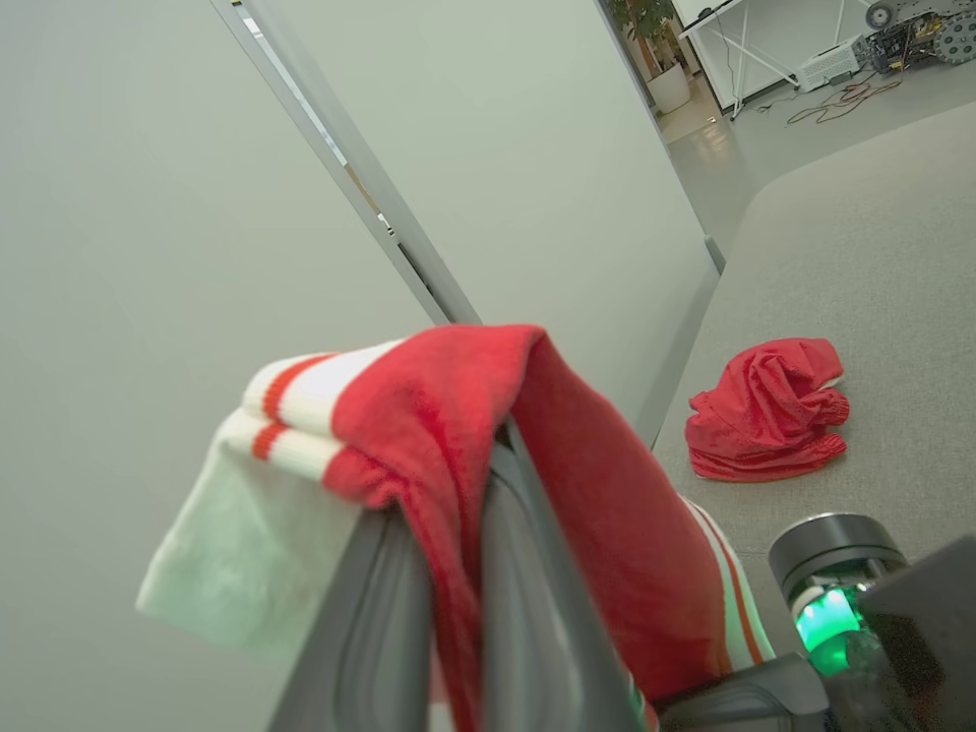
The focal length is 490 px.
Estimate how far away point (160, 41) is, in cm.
53.5
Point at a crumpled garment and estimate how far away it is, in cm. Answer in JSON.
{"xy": [766, 406], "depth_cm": 47.7}
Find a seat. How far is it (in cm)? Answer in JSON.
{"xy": [961, 253], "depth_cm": 59.2}
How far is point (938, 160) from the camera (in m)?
0.80
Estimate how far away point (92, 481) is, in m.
0.44
